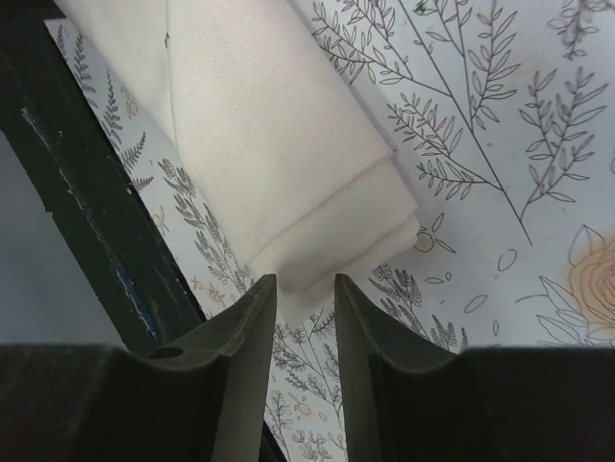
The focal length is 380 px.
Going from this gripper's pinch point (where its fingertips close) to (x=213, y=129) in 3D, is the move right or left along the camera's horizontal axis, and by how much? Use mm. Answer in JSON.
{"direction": "left", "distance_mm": 38}

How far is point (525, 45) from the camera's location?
0.406 ft

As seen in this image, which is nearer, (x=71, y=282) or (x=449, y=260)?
(x=449, y=260)

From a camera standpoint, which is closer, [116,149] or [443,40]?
[443,40]

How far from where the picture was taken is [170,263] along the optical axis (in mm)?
266

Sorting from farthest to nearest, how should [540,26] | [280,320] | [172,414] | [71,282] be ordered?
[71,282] → [280,320] → [540,26] → [172,414]

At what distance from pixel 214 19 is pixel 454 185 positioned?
113 mm

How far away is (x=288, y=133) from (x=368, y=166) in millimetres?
34

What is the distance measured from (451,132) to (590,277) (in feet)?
0.244

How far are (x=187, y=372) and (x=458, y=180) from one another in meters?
0.134

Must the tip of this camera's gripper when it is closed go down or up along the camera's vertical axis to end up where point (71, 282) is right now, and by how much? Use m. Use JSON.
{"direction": "down", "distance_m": 0.026}

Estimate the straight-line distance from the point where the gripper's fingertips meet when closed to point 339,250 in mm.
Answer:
20

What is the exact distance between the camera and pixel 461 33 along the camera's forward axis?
13.1 centimetres

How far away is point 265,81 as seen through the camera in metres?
0.145

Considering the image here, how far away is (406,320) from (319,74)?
0.391 ft

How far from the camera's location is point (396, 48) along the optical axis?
0.471 feet

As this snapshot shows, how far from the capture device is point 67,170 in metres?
0.294

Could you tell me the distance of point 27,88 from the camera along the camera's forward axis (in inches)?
11.05

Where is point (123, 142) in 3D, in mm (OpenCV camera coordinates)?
(-121, -60, 245)

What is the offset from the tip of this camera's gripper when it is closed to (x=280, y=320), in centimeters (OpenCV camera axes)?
(-1.5, 3.2, 8.0)

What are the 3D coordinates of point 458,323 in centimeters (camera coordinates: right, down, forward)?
(6.9, 4.0, 17.1)

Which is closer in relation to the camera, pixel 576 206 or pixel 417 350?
pixel 417 350

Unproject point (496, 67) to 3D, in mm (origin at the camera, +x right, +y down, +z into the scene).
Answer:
(65, -58, 130)

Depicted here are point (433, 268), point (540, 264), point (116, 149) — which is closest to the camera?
point (540, 264)

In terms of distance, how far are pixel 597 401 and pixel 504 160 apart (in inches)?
4.95

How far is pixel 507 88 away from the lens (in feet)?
0.427

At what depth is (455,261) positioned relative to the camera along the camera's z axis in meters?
0.162
